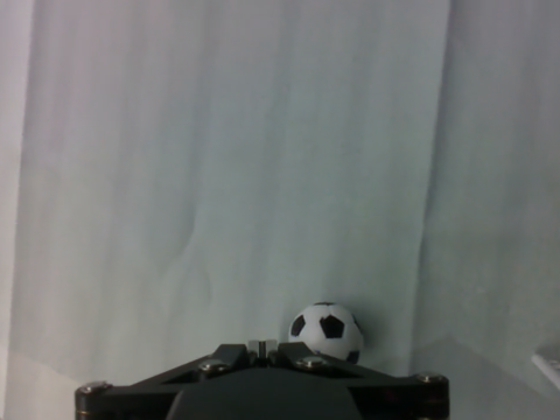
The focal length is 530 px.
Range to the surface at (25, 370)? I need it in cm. Looks like 28.9 centimetres.
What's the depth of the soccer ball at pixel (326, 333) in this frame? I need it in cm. Estimated at 23.7 centimetres.
